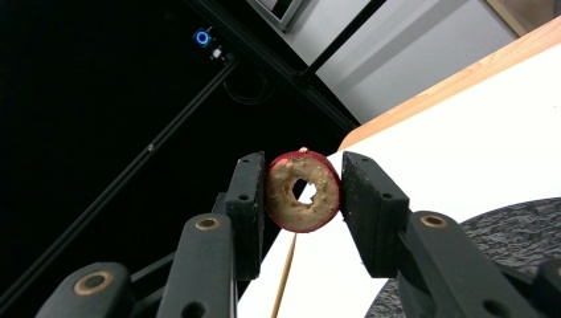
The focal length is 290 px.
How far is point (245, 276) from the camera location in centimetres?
7.7

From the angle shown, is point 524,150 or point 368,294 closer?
point 524,150

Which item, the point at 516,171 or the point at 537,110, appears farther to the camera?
the point at 537,110

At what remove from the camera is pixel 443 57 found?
1.29 meters

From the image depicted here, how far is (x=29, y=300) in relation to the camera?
938 millimetres

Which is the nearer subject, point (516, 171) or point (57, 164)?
point (516, 171)

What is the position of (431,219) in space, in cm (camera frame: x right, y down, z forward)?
(3.7, 1.5, 7.0)

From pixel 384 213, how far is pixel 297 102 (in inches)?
57.88

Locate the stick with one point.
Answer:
(285, 278)

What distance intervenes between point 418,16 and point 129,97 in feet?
4.23

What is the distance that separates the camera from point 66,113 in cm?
108.9

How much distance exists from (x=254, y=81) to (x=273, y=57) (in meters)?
0.16

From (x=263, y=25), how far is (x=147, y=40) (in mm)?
575

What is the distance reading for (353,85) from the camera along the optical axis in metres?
1.64

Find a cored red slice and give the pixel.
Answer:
[303, 192]

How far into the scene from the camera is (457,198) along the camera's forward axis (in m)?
0.24

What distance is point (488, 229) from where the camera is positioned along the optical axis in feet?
0.56

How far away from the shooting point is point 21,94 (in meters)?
1.04

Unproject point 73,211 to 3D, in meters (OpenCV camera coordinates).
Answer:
(-0.749, 0.191, 1.035)
